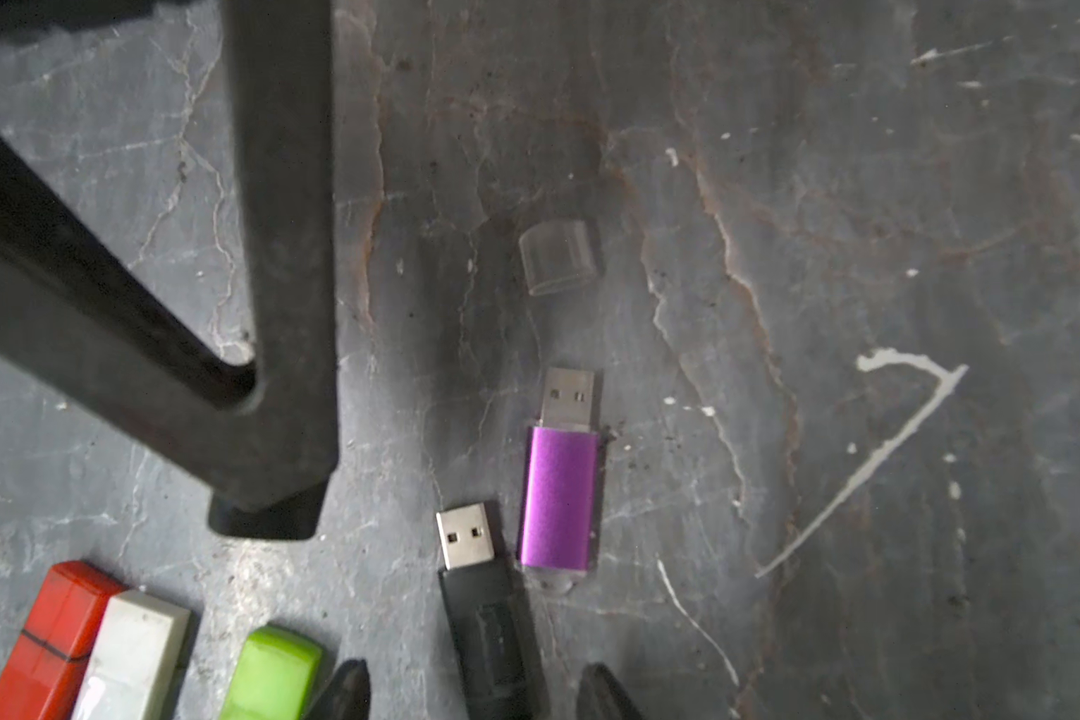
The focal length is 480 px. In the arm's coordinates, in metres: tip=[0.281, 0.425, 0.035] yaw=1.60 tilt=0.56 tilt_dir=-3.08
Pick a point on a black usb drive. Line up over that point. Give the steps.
Black usb drive: pixel (473, 582)
Going straight down, the gripper lands at: (484, 647)
Error right in the picture: about -0.003 m
Error up in the picture: about 0.015 m
Picture right, in the arm's axes = (cos(yaw), sin(yaw)) = (cos(1.60), sin(1.60)) = (-0.029, 1.000)
Picture up, in the arm's axes = (-sin(yaw), cos(yaw)) = (-1.000, -0.029)
Move = error right * picture right + error up * picture up = -0.003 * (-0.029, 1.000) + 0.015 * (-1.000, -0.029) = (-0.015, -0.003) m
New position = tip + move = (0.281, 0.425) + (-0.015, -0.003) = (0.266, 0.422) m
Distance to move = sqrt((-0.015)^2 + (-0.003)^2) = 0.015 m
Lined up before moving (within 0.02 m)? 0.015 < 0.02, so yes
